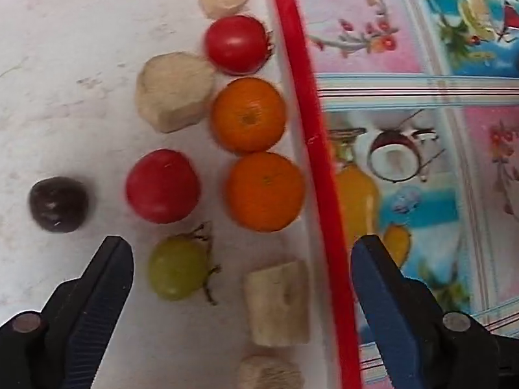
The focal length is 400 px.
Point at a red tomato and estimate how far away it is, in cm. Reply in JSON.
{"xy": [161, 187], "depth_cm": 16.1}
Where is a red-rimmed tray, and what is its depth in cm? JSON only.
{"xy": [2, 102], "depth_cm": 18.5}
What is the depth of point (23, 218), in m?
0.168
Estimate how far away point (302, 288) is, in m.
0.154
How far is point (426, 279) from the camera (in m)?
0.188
